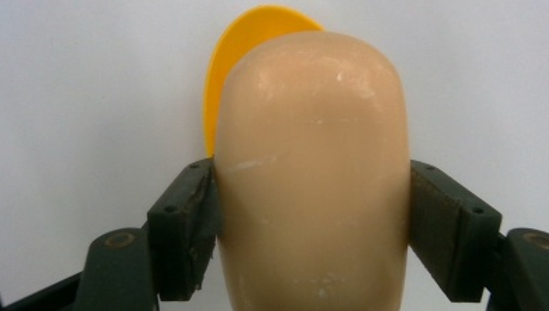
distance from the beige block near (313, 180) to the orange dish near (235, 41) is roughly 11.9 centimetres
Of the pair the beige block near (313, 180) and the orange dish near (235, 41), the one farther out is the orange dish.
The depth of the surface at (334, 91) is 7.4 centimetres.
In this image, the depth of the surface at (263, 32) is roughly 17.4 centimetres.
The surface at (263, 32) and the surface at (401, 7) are 9.1 centimetres apart.
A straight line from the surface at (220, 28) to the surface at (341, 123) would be 12.8 centimetres long.
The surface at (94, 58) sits 16.6 centimetres from the camera.
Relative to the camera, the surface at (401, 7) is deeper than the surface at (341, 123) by 11.5 centimetres.
